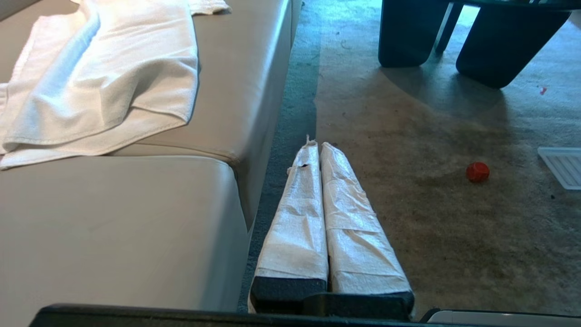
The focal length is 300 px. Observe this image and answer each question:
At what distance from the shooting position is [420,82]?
1.322 m

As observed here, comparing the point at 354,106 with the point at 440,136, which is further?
the point at 354,106

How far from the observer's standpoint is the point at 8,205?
0.369 meters

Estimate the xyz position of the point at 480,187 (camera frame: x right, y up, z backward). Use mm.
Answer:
(600, -55, -930)

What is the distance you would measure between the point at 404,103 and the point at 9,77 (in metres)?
1.211

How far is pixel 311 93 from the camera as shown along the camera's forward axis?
125.6 cm

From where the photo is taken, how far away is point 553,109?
1204 mm

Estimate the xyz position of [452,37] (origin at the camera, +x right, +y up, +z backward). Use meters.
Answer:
(0.872, 0.720, -1.573)

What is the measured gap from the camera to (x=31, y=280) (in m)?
0.301

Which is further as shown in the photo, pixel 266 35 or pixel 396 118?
pixel 396 118

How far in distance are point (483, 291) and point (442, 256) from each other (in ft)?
0.379

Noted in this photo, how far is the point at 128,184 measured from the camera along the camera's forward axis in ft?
1.294

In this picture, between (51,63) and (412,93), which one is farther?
(412,93)

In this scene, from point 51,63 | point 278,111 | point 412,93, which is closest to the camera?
point 51,63

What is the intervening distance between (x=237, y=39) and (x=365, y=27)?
1.290 meters

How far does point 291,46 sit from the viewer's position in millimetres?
1020

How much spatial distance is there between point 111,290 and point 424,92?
132.4 cm

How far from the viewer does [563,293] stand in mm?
720

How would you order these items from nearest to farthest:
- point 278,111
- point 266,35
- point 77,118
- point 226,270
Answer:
point 226,270, point 77,118, point 266,35, point 278,111

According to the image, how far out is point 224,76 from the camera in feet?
1.820

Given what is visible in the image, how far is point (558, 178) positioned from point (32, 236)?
1323 mm

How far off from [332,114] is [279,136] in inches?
9.63

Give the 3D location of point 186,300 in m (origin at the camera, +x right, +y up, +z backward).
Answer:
(-0.104, -0.130, -0.293)
